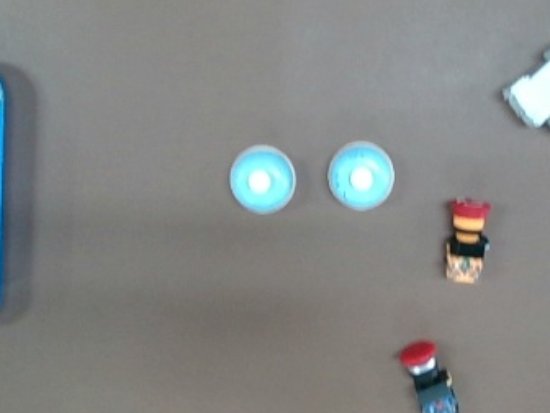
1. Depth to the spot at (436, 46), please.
Maybe 598 mm.
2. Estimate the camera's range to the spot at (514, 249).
Roughly 612 mm from the viewpoint.
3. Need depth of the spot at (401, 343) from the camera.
639 mm from the camera.
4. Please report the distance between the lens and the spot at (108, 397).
Maybe 685 mm.
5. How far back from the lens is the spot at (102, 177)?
That's 656 mm.
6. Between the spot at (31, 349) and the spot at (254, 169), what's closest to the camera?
The spot at (254, 169) is nearer the lens.
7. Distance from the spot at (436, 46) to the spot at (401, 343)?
Just about 298 mm.
